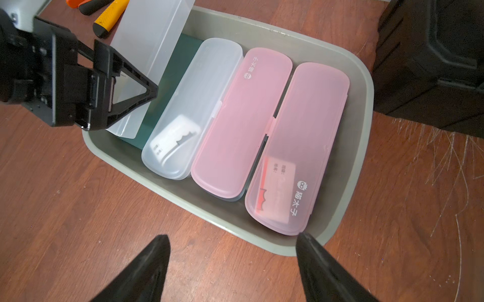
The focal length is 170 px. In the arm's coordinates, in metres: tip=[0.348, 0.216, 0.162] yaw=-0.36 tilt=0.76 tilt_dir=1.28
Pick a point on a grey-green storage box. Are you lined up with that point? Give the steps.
Grey-green storage box: pixel (207, 24)
Spot straight below the gripper: (243, 227)
Offset right in the picture ≈ -0.056 m
Offset up in the picture ≈ 0.280 m
Picture right, in the arm's axes = (cos(yaw), sin(yaw)) = (cos(-0.36), sin(-0.36)) = (0.936, -0.352)
Picture up, in the arm's axes = (-sin(yaw), cos(yaw)) = (0.352, 0.936)
Move = offset right * picture right + offset up * picture up = -0.056 * (0.936, -0.352) + 0.280 * (0.352, 0.936) = (0.046, 0.282) m
New position = tip + move = (0.348, 0.216) + (0.046, 0.282) = (0.394, 0.498) m
Length of the move = sqrt(0.046^2 + 0.282^2) = 0.286 m
Lined up (within 0.02 m)? 0.286 >= 0.02, so no
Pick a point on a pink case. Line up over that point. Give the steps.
Pink case: pixel (283, 190)
Spot straight below the gripper: (243, 227)
Offset right in the picture ≈ 0.047 m
Offset up in the picture ≈ 0.037 m
Picture right, in the arm's axes = (cos(yaw), sin(yaw)) = (cos(-0.36), sin(-0.36)) = (0.936, -0.352)
Picture up, in the arm's axes = (-sin(yaw), cos(yaw)) = (0.352, 0.936)
Move = offset right * picture right + offset up * picture up = 0.047 * (0.936, -0.352) + 0.037 * (0.352, 0.936) = (0.057, 0.018) m
New position = tip + move = (0.348, 0.216) + (0.057, 0.018) = (0.405, 0.234) m
Length of the move = sqrt(0.057^2 + 0.018^2) = 0.060 m
Lined up to begin with (within 0.02 m)? 0.060 >= 0.02, so no
